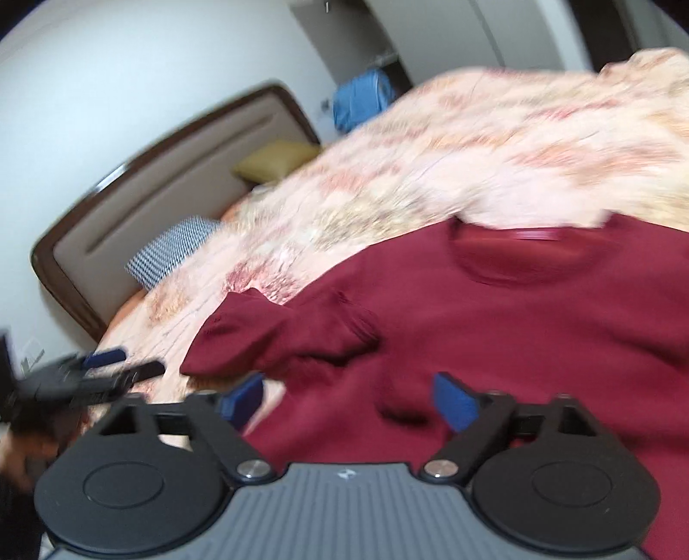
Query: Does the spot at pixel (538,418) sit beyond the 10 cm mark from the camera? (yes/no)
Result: No.
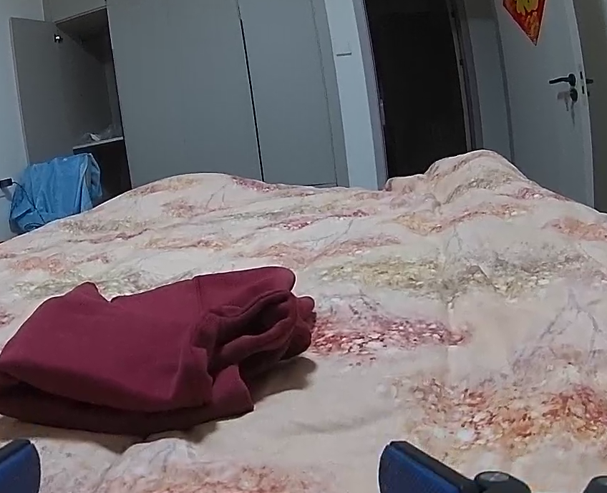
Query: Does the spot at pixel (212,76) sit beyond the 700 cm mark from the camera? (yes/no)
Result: No.
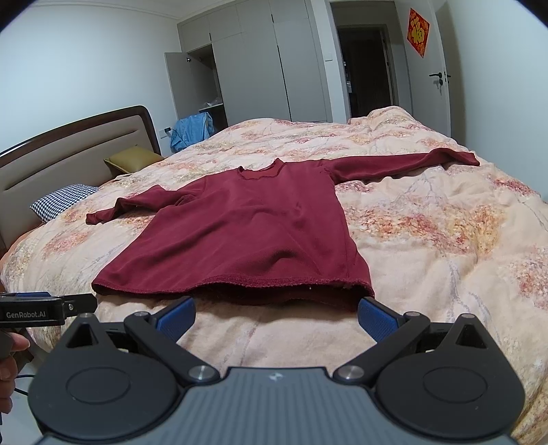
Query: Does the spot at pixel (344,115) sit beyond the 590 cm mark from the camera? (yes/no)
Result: No.
